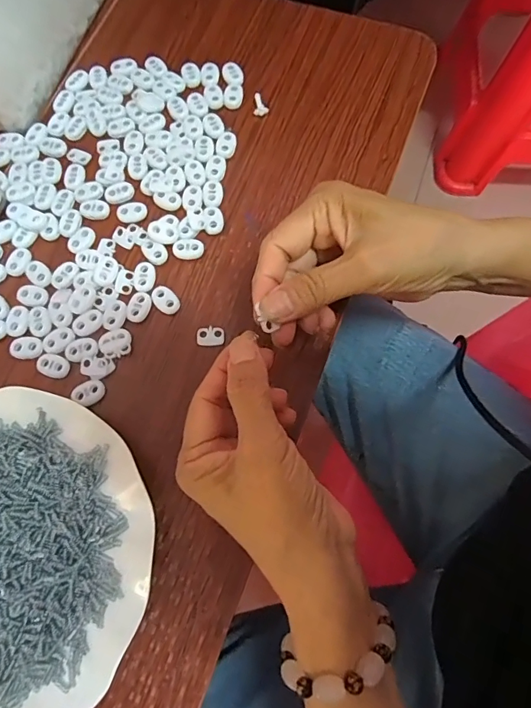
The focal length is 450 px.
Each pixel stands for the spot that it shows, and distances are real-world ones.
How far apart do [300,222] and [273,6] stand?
0.268 m

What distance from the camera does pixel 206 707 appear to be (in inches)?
13.04

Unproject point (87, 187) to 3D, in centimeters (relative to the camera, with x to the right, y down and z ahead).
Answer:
(-13.7, -12.8, 33.4)

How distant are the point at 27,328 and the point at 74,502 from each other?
12.7 centimetres

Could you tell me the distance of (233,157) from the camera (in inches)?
13.75

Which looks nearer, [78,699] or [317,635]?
[317,635]

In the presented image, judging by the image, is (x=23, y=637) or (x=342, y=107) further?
(x=342, y=107)

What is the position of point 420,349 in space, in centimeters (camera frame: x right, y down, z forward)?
(13.4, -0.4, 40.7)

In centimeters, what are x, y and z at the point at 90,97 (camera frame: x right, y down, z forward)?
(-14.5, -21.2, 35.8)

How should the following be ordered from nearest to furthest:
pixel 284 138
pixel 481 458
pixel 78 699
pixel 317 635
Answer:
pixel 317 635, pixel 78 699, pixel 284 138, pixel 481 458

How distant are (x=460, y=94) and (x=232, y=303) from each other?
88.3cm

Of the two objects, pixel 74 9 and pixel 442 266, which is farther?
pixel 74 9

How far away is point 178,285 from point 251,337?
0.106 meters

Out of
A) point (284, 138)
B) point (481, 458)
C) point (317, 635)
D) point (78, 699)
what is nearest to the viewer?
point (317, 635)

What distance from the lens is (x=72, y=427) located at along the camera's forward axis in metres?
0.271

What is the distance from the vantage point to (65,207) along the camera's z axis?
0.330 metres

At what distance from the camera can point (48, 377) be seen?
0.294m

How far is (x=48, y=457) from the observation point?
266 mm

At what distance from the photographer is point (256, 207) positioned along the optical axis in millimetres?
341

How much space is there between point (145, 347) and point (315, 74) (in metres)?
0.265

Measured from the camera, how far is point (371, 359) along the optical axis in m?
0.406

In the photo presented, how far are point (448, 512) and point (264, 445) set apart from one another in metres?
0.285

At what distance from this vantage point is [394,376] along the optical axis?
40.4 centimetres
